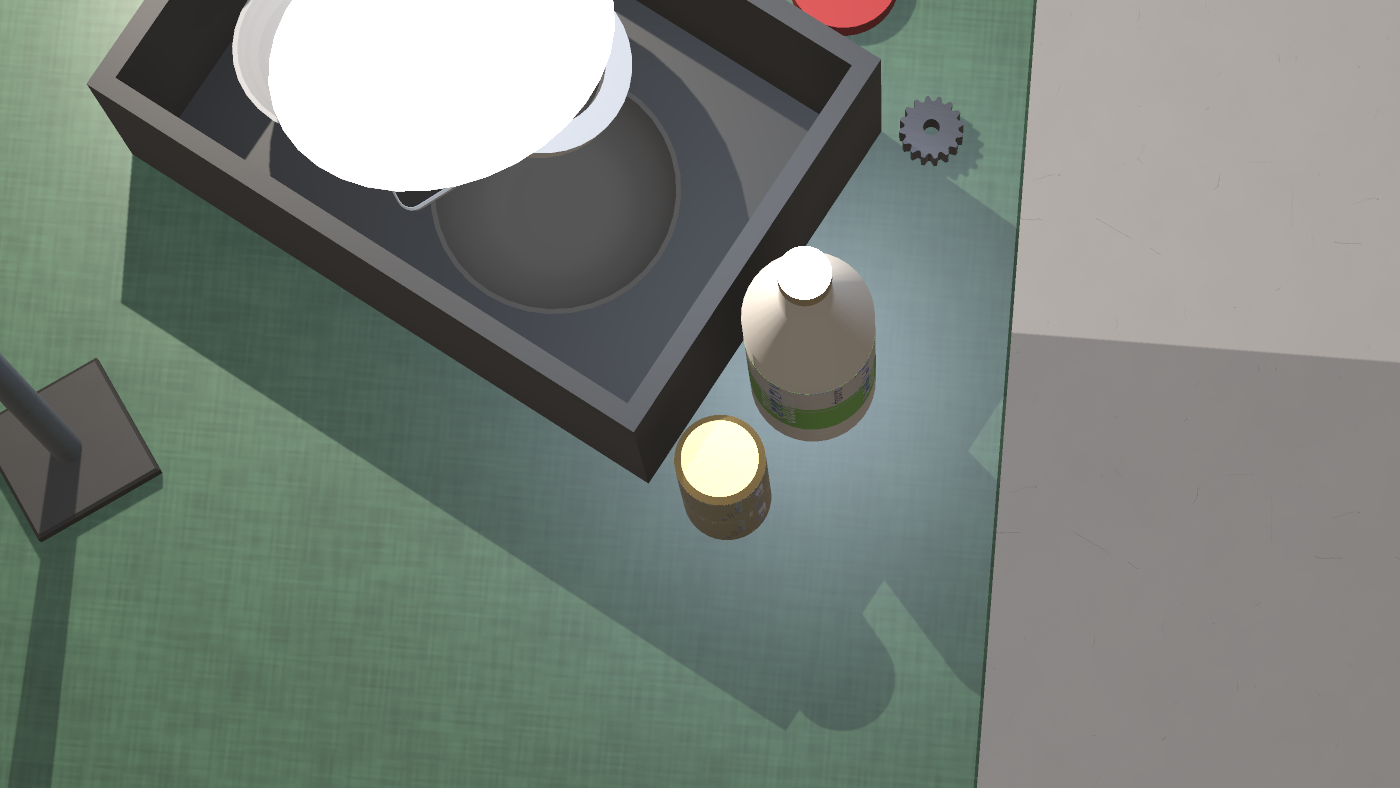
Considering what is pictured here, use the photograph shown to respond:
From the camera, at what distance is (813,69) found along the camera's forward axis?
2.80 m

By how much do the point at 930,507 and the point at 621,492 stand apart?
18.7 cm

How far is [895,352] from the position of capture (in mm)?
2874

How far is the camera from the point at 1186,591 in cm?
375.2

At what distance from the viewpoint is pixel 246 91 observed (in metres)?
2.79

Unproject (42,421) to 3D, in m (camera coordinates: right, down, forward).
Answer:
(-0.381, 0.016, 2.748)

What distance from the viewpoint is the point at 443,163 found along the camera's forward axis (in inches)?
107.59

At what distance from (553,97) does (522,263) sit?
0.17 metres

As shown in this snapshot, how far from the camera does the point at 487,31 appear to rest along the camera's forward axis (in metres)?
2.79

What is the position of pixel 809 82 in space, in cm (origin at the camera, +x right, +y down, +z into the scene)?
(6.6, -18.6, 283.9)

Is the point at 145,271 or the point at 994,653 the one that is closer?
the point at 145,271

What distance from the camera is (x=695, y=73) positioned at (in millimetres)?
2909

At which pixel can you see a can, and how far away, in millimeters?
(723, 477), 2727 millimeters

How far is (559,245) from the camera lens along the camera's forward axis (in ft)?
9.47

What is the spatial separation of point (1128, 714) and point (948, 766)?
3.053 feet

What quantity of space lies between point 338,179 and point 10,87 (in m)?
0.21

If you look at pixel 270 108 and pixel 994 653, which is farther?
pixel 994 653

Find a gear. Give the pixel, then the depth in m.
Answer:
(925,120), 2.880 m

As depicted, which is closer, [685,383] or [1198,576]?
[685,383]
